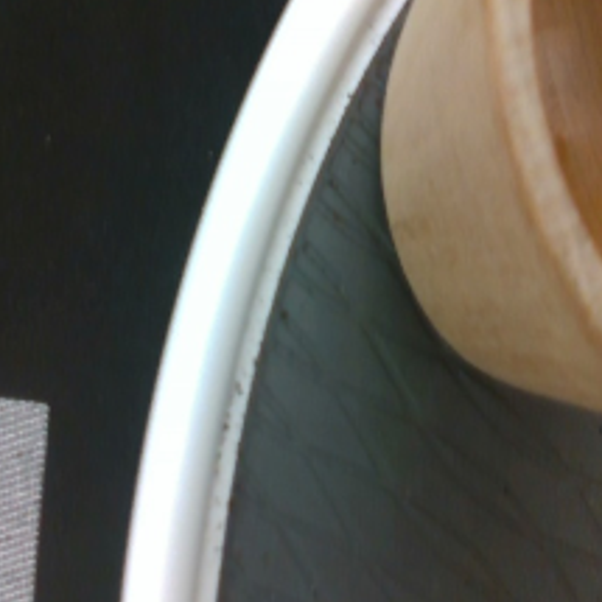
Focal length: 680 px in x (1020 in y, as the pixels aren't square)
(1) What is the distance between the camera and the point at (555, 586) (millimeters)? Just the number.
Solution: 136
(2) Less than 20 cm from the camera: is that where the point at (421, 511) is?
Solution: Yes
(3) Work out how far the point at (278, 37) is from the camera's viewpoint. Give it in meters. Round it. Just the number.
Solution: 0.13
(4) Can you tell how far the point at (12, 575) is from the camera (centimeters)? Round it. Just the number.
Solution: 30
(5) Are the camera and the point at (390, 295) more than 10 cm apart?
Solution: Yes
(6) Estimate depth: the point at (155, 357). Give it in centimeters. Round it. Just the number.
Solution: 31
